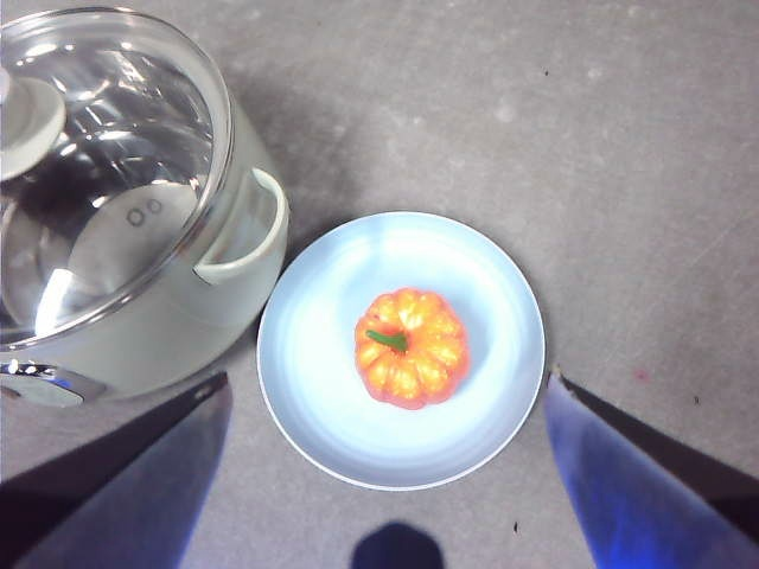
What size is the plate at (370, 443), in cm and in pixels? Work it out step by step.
True size ≈ 19.9 cm
Opposite edges: (257, 351), (543, 351)
Size in pixels = 543 - 257 = 286 px
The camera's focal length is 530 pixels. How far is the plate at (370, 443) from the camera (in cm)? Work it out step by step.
Depth = focal length · true size / size in pixels = 530 · 19.9 / 286 = 36.9 cm
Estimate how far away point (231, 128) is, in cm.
31.3
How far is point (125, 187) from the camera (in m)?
0.45
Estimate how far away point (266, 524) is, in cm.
36.1
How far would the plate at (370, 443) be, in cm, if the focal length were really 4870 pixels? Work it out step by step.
Depth = focal length · true size / size in pixels = 4870 · 19.9 / 286 = 338.9 cm
